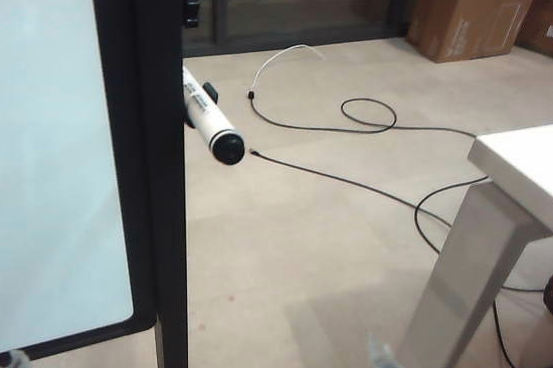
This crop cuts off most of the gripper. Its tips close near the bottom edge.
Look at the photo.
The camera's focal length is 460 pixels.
Question: you're the gripper. is the slim white marker pen at 207,119 less than 30 centimetres from your fingertips? Write 1 for yes and 0 for no.
Answer: 1

